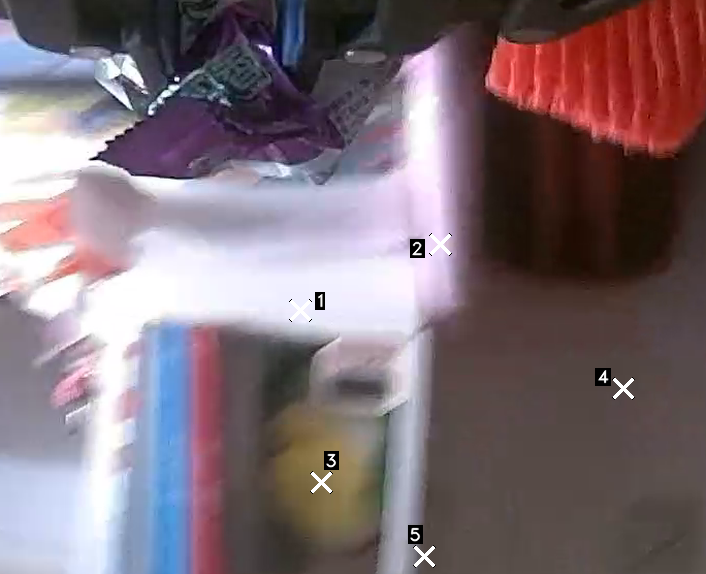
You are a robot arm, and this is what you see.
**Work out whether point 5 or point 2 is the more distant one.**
point 5

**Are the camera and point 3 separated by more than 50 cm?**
yes

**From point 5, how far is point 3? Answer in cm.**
approx. 19.2 cm

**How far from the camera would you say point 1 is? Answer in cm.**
approx. 67.5 cm

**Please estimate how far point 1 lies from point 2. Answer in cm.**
approx. 19.9 cm

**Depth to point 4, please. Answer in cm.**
approx. 81.3 cm

